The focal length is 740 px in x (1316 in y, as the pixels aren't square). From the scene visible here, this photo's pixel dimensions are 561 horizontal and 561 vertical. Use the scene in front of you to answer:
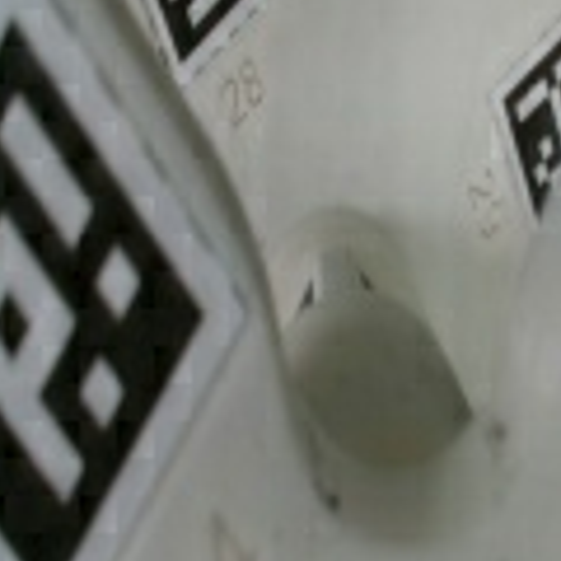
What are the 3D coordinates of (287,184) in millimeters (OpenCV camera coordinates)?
(2, -13, 174)

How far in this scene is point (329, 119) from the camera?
6.78 inches

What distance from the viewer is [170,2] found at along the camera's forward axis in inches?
6.70

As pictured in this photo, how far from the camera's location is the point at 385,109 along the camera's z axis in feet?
0.564

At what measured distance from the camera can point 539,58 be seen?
170 mm

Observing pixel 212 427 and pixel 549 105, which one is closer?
pixel 212 427

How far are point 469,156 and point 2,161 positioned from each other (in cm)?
13.6

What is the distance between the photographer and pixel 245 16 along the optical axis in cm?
17.0

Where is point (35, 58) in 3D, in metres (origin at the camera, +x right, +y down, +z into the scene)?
(-0.016, -0.008, 0.052)

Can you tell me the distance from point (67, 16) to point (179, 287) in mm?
13

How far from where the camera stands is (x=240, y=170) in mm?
174

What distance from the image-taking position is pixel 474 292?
0.176 m

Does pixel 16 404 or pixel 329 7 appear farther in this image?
pixel 329 7

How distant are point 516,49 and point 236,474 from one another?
0.133 metres

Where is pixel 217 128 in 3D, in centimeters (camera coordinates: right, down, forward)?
(-1.4, -2.0, 17.3)

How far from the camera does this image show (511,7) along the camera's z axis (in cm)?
16.9

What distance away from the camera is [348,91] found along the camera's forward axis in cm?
17.1

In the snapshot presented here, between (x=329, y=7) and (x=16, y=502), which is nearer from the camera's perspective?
(x=16, y=502)

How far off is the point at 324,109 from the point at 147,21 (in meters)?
0.041
